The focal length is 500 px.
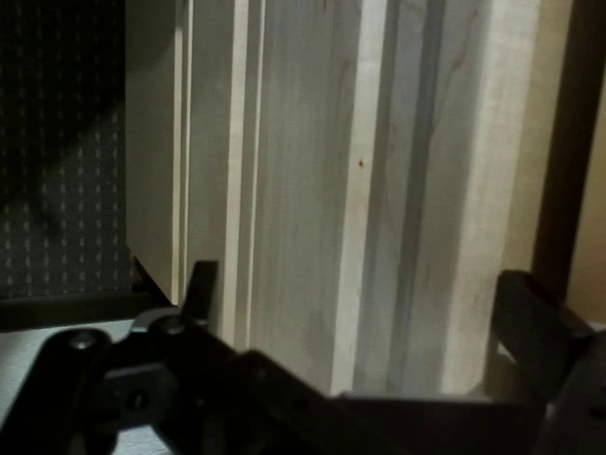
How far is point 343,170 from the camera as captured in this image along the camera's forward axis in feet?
0.75

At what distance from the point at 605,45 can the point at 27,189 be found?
75.1 cm

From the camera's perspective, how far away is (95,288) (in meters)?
0.80

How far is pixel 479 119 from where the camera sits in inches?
6.31

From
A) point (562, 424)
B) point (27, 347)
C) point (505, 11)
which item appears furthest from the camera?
point (27, 347)

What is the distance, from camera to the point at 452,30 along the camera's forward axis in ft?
0.56

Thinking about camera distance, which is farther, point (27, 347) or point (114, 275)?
point (114, 275)

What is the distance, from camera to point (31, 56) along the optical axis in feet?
2.26

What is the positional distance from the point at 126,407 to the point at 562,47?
159 mm

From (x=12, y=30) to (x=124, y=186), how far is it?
263 millimetres

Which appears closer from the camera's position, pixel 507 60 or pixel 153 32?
pixel 507 60

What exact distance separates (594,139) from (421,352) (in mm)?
89

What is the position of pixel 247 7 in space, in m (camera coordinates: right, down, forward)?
(-0.036, -0.141, 0.320)

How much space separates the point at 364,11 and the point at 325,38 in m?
0.03

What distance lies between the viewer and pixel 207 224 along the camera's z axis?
393 mm

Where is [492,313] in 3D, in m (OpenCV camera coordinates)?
(0.062, 0.028, 0.170)

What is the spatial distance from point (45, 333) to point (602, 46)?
2.635 ft

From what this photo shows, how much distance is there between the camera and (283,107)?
279 mm

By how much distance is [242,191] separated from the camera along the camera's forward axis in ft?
1.11

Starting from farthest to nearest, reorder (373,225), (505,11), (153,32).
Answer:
1. (153,32)
2. (373,225)
3. (505,11)

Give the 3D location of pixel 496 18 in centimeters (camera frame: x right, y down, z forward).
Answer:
(5.7, -6.2, 15.4)

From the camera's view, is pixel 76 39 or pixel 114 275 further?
pixel 114 275

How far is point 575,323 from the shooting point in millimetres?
133
